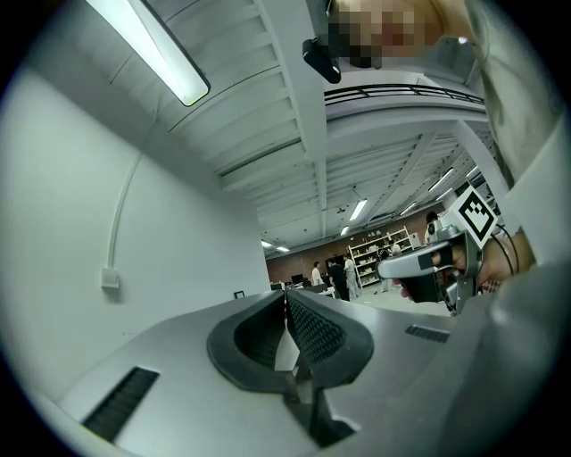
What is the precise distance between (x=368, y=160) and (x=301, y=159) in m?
1.407

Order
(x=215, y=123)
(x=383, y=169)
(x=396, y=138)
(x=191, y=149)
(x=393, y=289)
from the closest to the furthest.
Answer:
1. (x=215, y=123)
2. (x=191, y=149)
3. (x=396, y=138)
4. (x=383, y=169)
5. (x=393, y=289)

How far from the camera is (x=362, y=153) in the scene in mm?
1791

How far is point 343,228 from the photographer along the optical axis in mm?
4381

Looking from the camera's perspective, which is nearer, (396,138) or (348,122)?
(348,122)

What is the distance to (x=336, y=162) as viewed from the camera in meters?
1.911

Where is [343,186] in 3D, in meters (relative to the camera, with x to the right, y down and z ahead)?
(1.162, -0.872, 2.579)

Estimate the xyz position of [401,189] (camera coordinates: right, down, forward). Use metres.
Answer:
(3.308, -1.116, 3.091)

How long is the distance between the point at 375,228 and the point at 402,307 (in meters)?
2.939

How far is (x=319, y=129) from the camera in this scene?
3.547 ft

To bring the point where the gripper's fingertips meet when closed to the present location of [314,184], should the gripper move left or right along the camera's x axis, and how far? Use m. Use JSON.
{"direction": "right", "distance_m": 0.493}

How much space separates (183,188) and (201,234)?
0.423 meters

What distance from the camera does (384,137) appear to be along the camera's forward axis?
1420 mm

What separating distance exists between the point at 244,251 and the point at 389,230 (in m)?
5.261

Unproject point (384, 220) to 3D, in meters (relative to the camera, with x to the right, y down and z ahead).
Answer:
(3.704, -0.288, 4.411)

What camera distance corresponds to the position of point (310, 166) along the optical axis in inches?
73.67

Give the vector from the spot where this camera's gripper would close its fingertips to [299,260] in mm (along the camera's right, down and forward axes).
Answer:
(455, 1072, 4593)

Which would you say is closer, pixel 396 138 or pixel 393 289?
pixel 396 138

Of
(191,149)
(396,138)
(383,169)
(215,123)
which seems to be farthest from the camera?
(383,169)

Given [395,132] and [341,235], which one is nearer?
[395,132]

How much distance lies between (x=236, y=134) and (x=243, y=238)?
4.038 ft

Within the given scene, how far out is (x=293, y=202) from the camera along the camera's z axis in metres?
2.725

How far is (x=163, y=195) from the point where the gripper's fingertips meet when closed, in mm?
1134

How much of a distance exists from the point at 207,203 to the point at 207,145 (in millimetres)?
612

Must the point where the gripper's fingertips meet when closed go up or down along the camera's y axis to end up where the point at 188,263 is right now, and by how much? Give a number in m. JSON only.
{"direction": "down", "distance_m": 0.203}

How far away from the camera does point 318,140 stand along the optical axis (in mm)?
1200

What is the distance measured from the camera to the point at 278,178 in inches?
78.25
